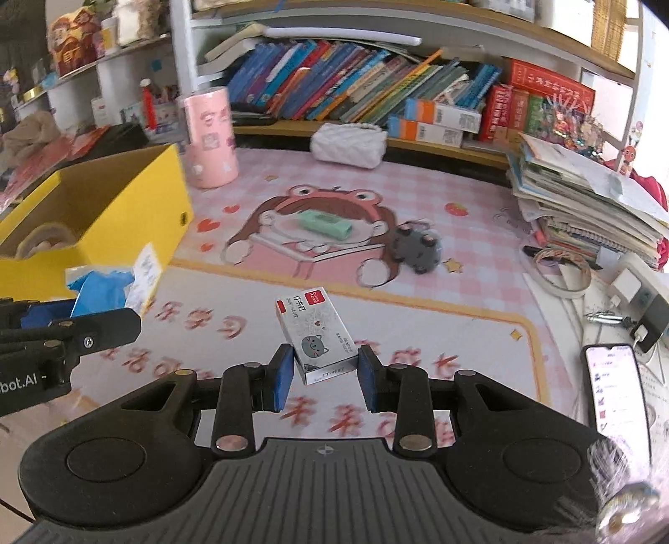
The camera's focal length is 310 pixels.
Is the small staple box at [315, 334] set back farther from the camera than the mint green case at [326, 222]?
No.
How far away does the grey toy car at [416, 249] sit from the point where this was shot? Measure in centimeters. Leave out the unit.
31.9
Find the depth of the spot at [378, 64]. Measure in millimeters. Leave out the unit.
505
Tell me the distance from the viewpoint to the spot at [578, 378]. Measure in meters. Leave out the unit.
0.218
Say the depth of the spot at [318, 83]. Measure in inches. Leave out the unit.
22.3
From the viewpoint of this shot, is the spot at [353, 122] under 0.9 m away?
Yes.
